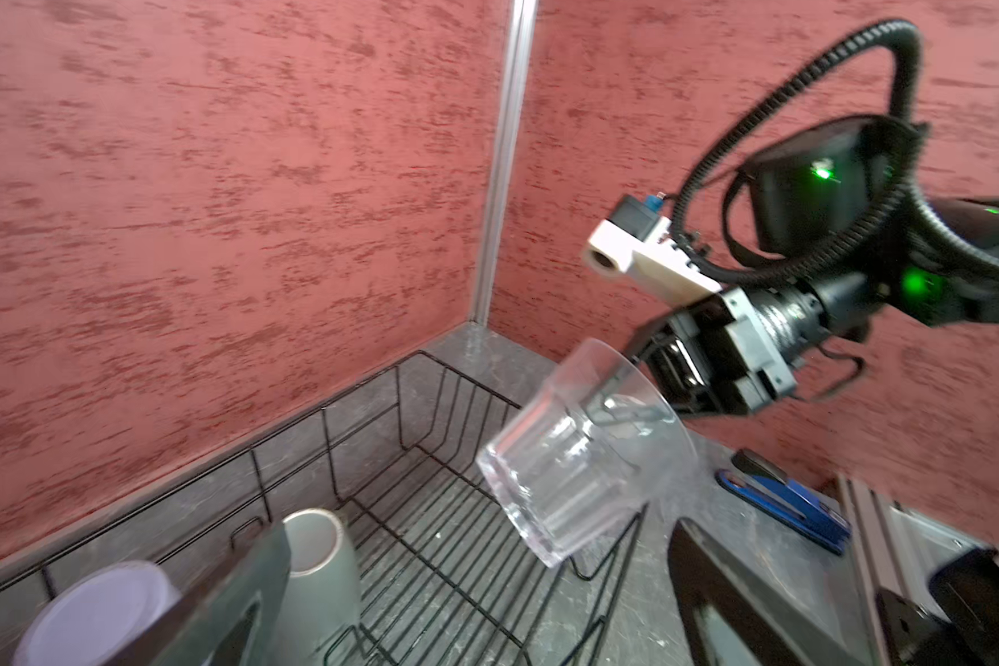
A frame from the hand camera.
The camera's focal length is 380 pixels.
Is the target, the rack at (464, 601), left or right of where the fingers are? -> left
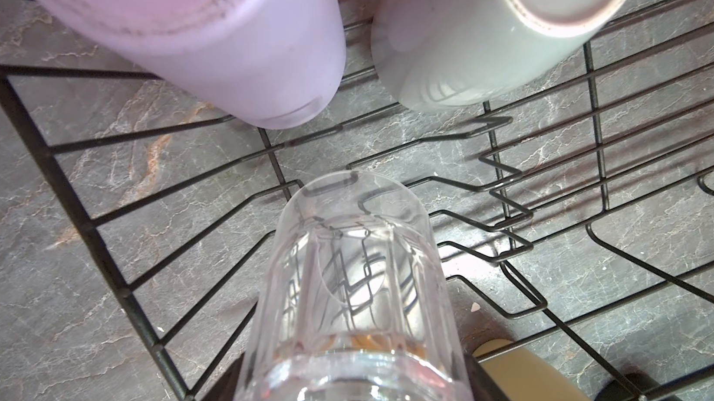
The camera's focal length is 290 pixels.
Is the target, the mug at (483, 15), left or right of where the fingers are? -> right
